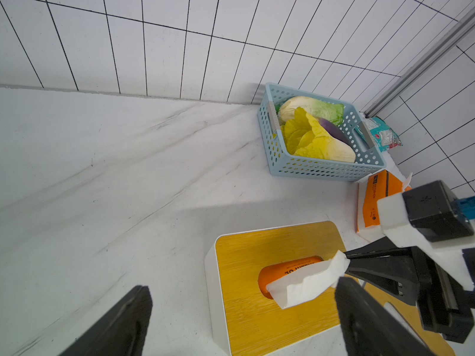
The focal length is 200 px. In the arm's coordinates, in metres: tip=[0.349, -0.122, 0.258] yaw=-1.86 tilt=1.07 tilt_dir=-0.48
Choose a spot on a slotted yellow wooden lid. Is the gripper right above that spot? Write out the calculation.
Slotted yellow wooden lid: at (260, 295)
Where the gripper would land: (176, 307)
Offset right in the picture ≈ 0.089 m
Offset up in the picture ≈ 0.011 m
Picture right, in the arm's axes = (cos(yaw), sin(yaw)) = (cos(-1.86), sin(-1.86)) = (-0.285, -0.958)
Picture up, in the arm's axes = (-sin(yaw), cos(yaw)) = (0.958, -0.285)
Move = offset right * picture right + offset up * picture up = 0.089 * (-0.285, -0.958) + 0.011 * (0.958, -0.285) = (-0.015, -0.088) m
New position = tip + move = (0.349, -0.122) + (-0.015, -0.088) = (0.334, -0.210) m
Distance to move = sqrt((-0.015)^2 + (-0.088)^2) = 0.089 m
Lined up (within 0.02 m)? 0.089 >= 0.02, so no
